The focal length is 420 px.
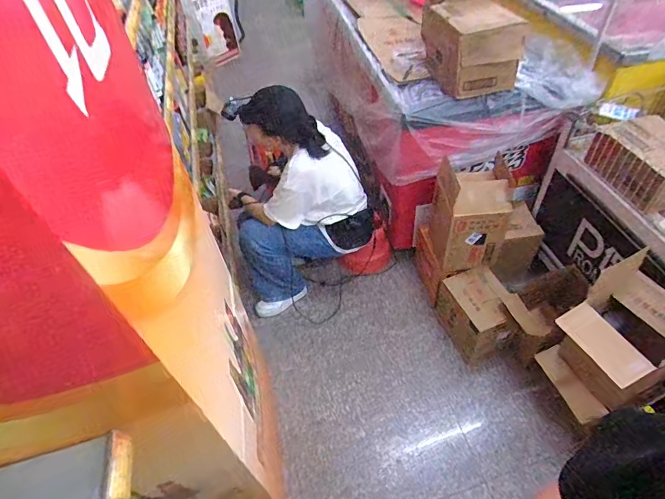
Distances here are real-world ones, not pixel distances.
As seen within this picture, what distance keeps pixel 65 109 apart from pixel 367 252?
3.654ft

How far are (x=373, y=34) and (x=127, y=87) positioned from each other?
120.8 centimetres

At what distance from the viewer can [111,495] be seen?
1.966 ft

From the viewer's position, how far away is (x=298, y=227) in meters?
1.640

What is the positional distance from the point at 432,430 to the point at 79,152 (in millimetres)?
1389

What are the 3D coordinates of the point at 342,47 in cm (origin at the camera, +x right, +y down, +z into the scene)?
(5.4, -99.4, 205.2)

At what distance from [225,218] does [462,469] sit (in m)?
1.462

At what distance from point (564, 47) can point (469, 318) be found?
1.119 metres

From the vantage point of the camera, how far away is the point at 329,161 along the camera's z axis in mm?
1490

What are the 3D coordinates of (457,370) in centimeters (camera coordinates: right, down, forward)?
(51.2, 49.5, 164.8)

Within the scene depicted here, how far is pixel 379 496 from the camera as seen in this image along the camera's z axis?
4.484 feet

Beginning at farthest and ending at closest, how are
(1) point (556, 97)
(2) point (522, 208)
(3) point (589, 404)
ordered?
(2) point (522, 208)
(1) point (556, 97)
(3) point (589, 404)

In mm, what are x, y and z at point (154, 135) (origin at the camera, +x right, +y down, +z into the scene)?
(-435, -281, 1077)

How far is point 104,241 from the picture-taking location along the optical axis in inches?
44.24

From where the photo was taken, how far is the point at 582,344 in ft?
3.825

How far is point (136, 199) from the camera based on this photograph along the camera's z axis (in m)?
1.125

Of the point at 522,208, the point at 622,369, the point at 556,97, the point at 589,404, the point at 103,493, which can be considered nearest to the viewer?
the point at 103,493

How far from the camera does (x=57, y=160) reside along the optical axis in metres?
1.020

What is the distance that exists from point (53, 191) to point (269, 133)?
24.99 inches

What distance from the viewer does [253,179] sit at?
2.127m

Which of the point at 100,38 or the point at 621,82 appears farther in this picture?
the point at 621,82

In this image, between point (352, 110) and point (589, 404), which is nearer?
point (589, 404)
